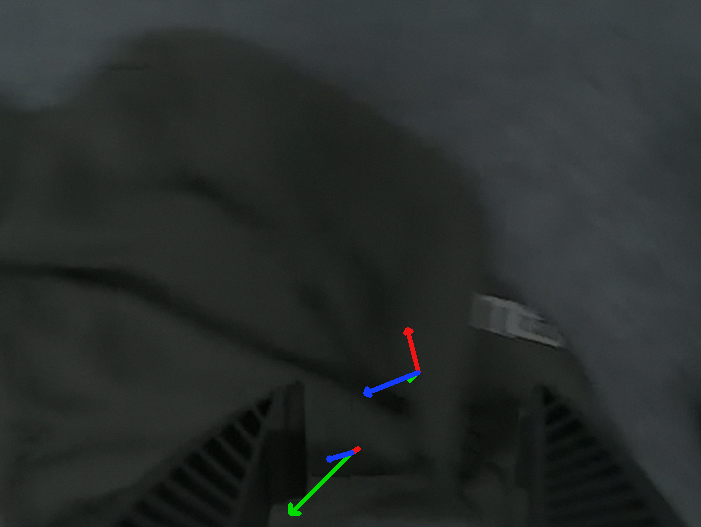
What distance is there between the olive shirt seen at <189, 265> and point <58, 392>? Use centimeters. 7.6 cm
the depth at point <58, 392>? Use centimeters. 30.7 cm
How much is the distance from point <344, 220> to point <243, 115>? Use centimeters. 6.6 cm
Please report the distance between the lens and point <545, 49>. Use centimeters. 31.9 cm
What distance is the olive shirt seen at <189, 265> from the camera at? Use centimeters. 31.4 cm
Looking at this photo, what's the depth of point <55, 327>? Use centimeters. 30.6 cm
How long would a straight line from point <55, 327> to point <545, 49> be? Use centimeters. 24.0 cm
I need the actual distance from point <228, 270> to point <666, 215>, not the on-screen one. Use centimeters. 18.5 cm
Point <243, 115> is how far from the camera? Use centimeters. 32.4 cm
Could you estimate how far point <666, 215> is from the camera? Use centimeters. 30.4 cm
